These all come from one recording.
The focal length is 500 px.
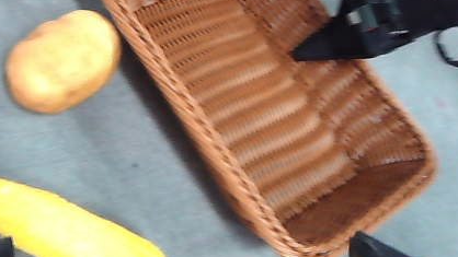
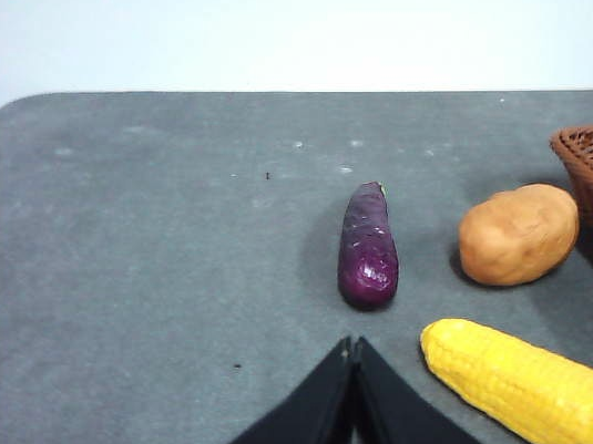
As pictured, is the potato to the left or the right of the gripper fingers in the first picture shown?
left
